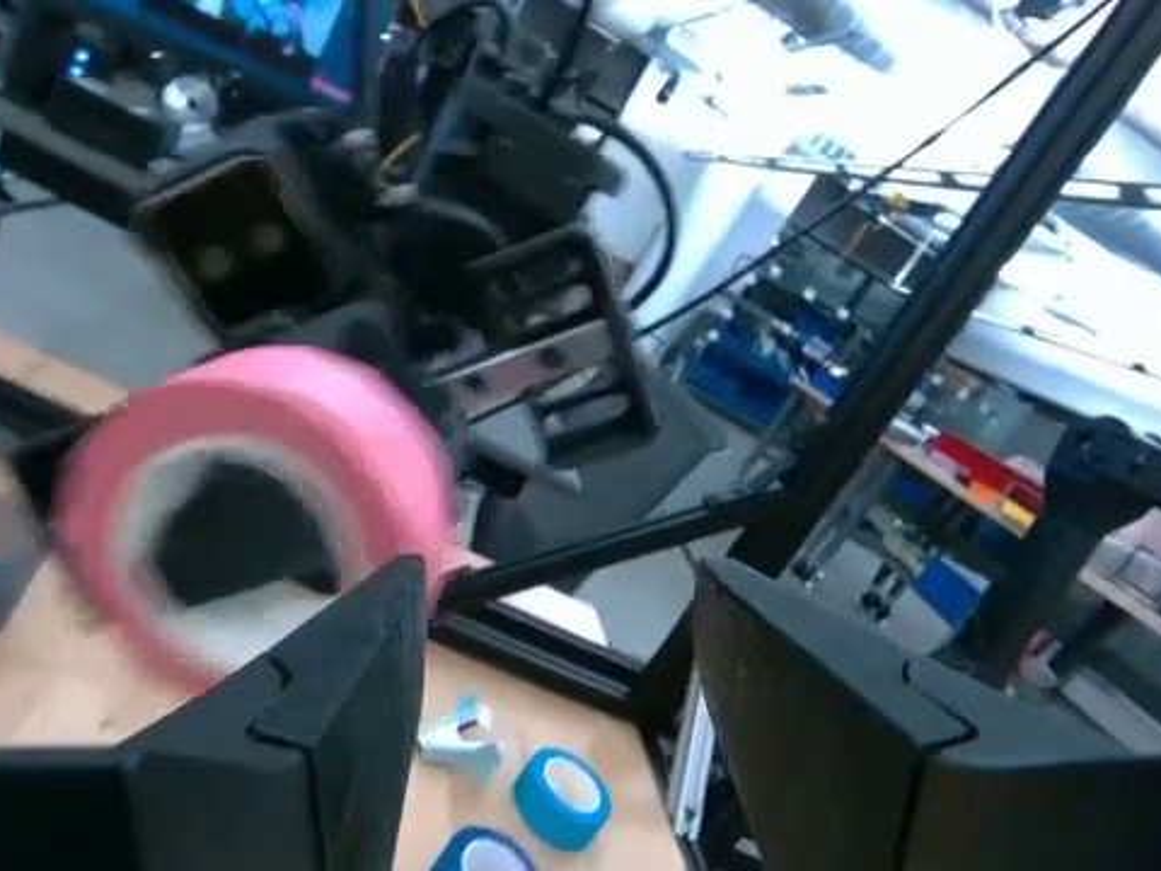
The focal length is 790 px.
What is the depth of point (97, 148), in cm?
81.4
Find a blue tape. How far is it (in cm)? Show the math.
Position in the image: (559, 787)
Endpoints: (522, 769), (599, 828)
Span in the image = √((599 − 522)² + (828 − 769)²) = 97 px
True span ≈ 5.9 cm
Depth = focal length × true span / span in the image = 790 × 5.9 / 97 = 48.1 cm
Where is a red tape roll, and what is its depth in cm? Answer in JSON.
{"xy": [286, 410], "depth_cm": 11.8}
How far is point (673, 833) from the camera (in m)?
0.562
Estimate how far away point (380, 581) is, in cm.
9.5
